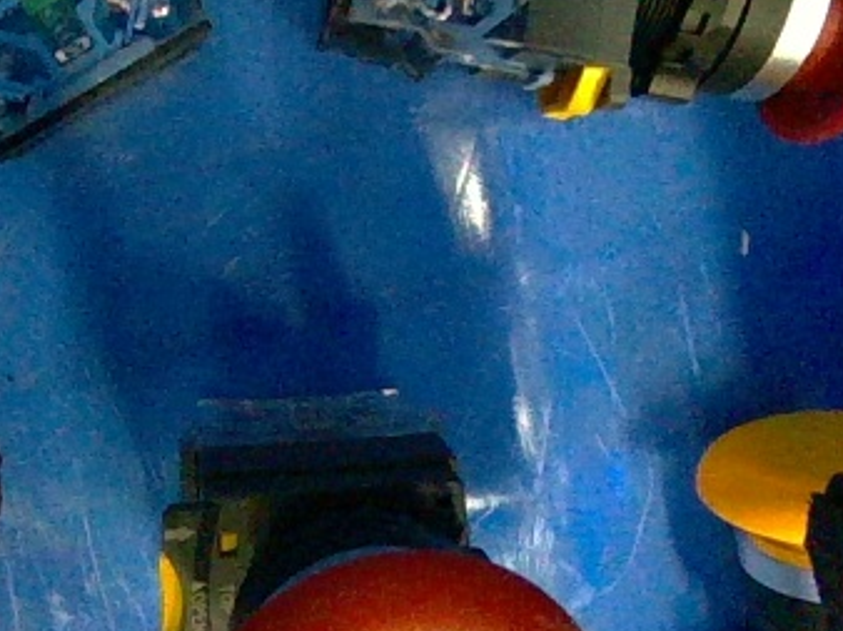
Spatially speaking, is the gripper on the right-hand side of the yellow button at column 781, row 460? no
Does 5 cm of forward motion overshoot the yellow button at column 781, row 460, in terms of where the gripper's fingertips end up? yes
